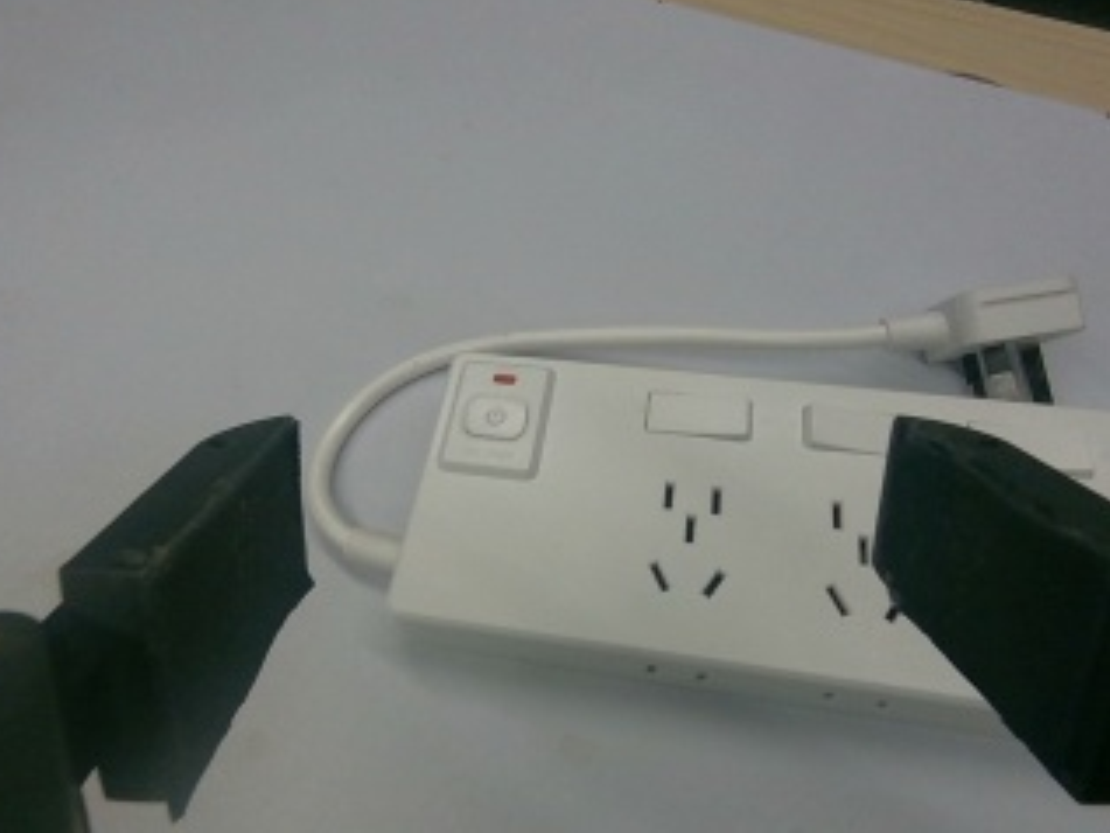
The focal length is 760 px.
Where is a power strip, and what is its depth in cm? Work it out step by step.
Location: (639, 544)
Edges: (817, 702), (846, 391)
Size in pixels = √((846 - 817)² + (702 - 391)²) = 312 px
Real size ≈ 8.5 cm
Distance from the camera = focal length × real size / size in pixels = 760 × 8.5 / 312 = 20.7 cm
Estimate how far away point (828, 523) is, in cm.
19.7
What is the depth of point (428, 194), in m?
0.314
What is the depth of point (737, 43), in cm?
34.8
